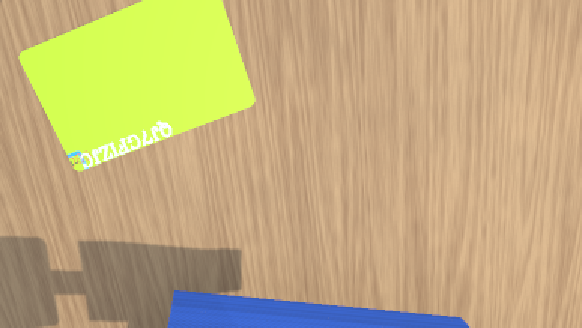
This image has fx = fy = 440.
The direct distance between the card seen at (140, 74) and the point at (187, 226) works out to 7.1 centimetres.
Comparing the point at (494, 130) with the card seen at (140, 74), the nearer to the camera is the card seen at (140, 74).
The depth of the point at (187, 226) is 20.0 centimetres.
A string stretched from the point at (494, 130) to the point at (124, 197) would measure 16.7 centimetres.
